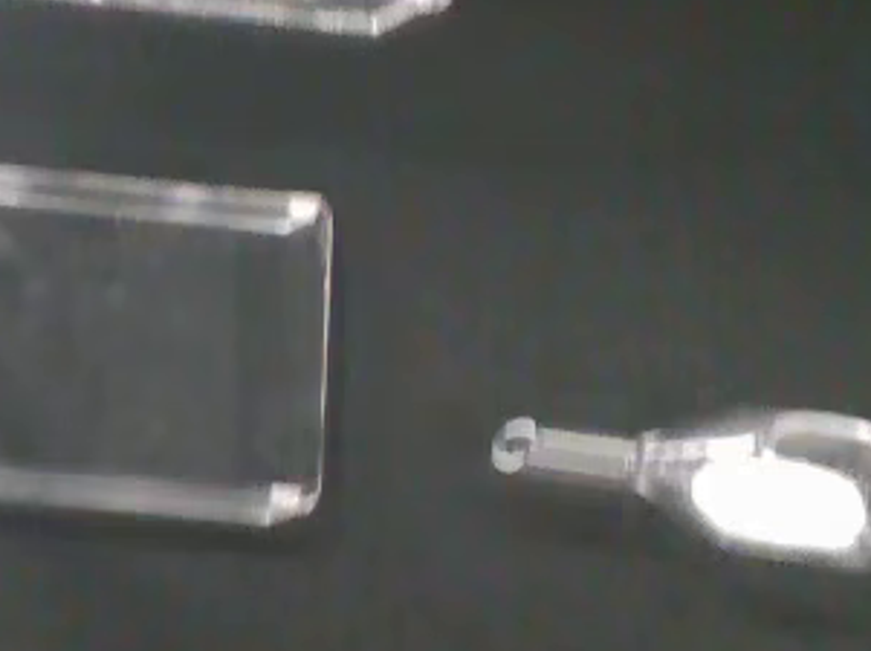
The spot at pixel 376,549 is 0 cm above the table.
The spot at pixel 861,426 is 2 cm above the table.
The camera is 40 cm above the table.
